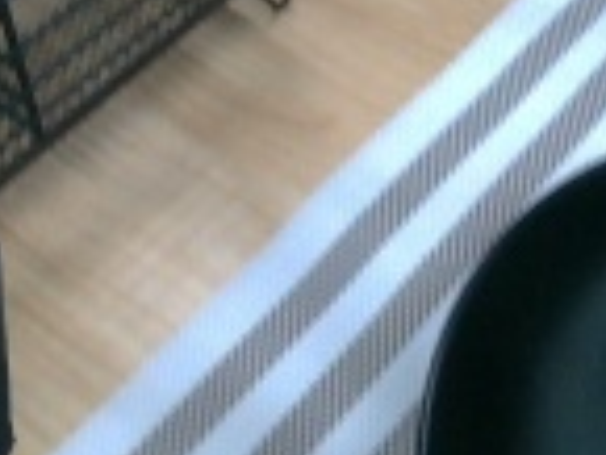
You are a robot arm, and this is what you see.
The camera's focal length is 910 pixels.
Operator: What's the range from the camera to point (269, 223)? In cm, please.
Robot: 26.1cm
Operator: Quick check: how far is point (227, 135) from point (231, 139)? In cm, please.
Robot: 0.2cm
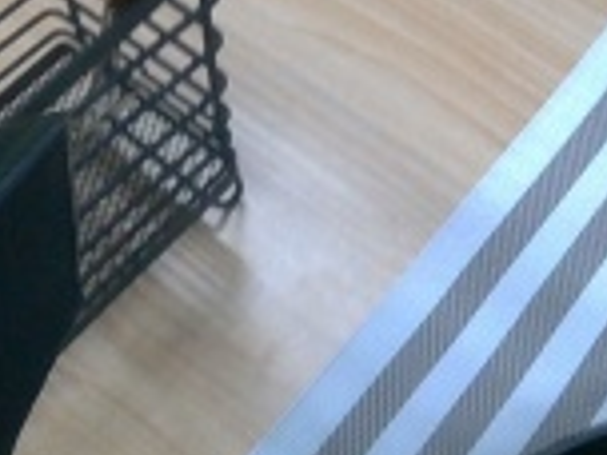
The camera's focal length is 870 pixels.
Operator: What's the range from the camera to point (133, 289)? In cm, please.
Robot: 28.4cm
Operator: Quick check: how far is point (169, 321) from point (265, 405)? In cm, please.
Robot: 4.1cm
